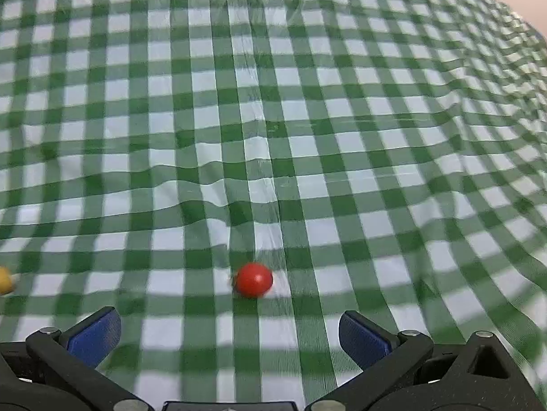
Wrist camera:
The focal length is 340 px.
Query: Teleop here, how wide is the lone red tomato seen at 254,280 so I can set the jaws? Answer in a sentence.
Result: Edge to edge, the lone red tomato seen at 254,280 spans 3 centimetres.
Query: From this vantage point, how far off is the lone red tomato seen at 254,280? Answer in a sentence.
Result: From the lens, the lone red tomato seen at 254,280 is about 29 centimetres away.
